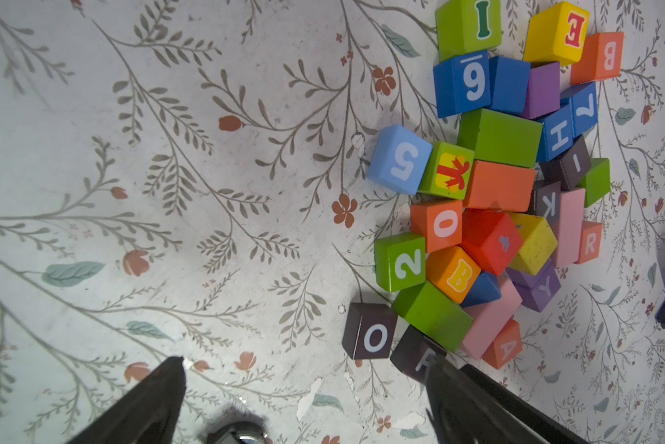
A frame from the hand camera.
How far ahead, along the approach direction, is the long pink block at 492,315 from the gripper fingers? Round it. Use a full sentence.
The axial distance from the jaws to the long pink block at 492,315 is 8cm.
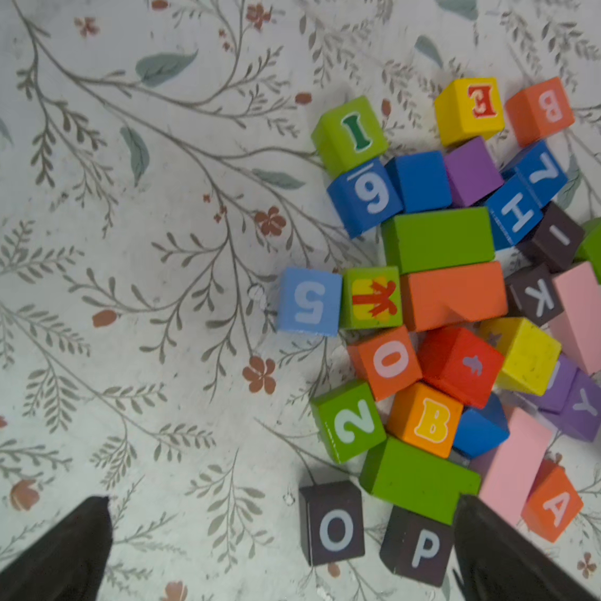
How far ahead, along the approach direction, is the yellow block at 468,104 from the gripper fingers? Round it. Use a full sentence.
The axial distance from the jaws to the yellow block at 468,104 is 17cm.
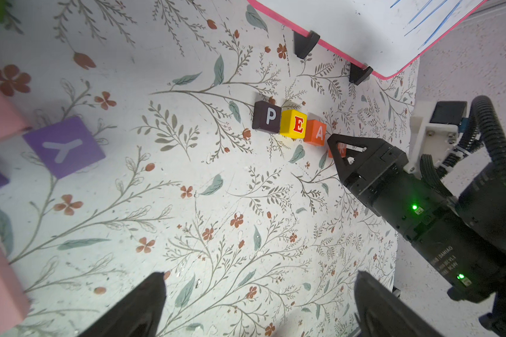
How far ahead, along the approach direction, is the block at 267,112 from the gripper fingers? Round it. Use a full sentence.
The axial distance from the jaws to the block at 267,112 is 17cm.
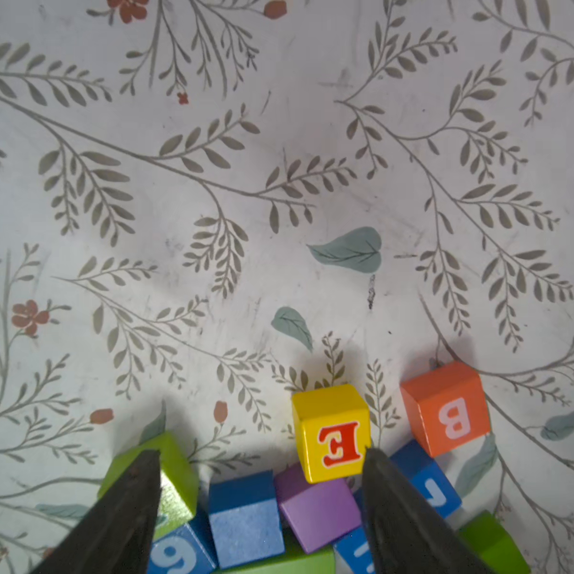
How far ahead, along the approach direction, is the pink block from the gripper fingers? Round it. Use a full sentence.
The axial distance from the jaws to the pink block is 2cm.
